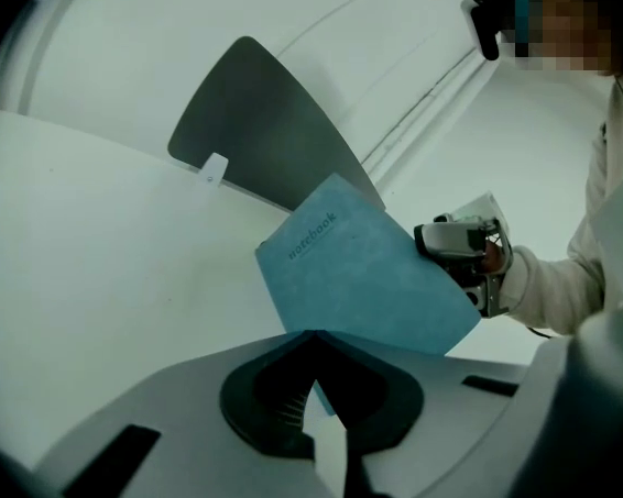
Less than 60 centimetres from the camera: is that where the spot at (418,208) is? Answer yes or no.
No.
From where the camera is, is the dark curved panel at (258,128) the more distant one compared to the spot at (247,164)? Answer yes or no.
No.
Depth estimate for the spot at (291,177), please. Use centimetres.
40.1 centimetres.
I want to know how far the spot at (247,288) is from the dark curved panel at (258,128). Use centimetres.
29.2 centimetres.
